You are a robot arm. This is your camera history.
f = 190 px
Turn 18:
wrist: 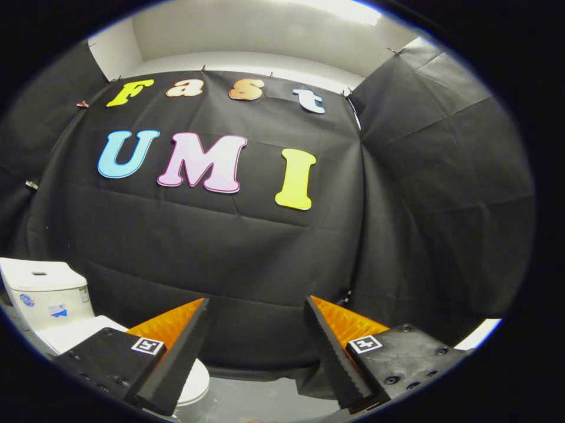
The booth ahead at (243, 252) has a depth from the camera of 26.5 in.
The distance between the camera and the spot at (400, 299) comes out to 20.6 in.
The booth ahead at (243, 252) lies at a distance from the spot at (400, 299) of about 24.3 in.
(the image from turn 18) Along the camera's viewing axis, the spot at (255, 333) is 23.2 in out.
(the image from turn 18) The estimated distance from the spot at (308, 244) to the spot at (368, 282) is 12.0 in.
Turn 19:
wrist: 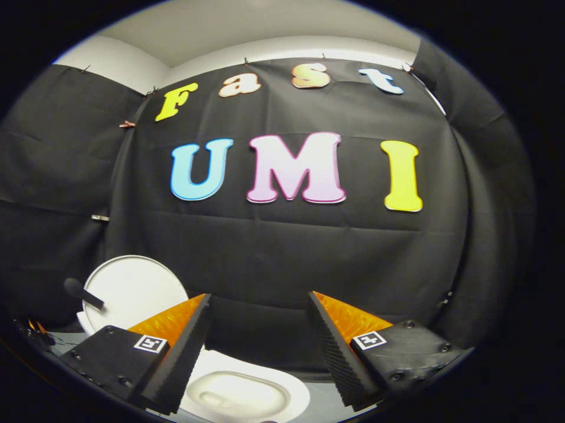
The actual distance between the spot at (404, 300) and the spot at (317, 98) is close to 39.4 in.
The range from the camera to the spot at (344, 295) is 22.7 in.
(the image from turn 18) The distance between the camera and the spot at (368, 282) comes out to 26.0 in.
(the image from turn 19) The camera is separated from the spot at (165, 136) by 35.1 in.
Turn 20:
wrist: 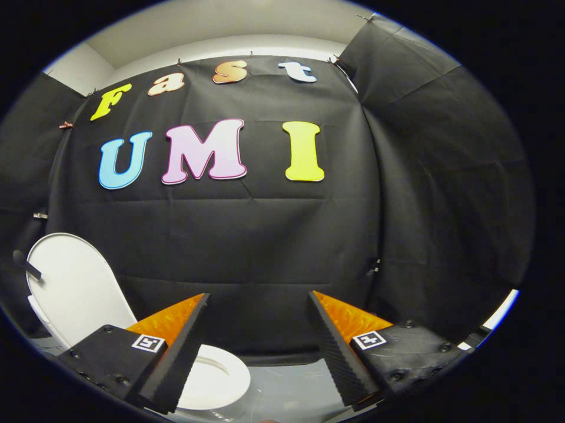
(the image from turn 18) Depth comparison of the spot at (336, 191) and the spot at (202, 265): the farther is the spot at (336, 191).
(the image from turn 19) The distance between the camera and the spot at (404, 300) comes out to 20.6 in.
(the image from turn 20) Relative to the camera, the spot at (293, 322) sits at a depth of 25.1 in.
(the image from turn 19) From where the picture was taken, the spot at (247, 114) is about 31.0 in away.
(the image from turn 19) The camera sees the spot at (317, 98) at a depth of 28.5 in.
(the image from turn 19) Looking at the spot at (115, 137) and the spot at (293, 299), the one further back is the spot at (115, 137).
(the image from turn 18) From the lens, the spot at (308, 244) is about 28.9 in away.
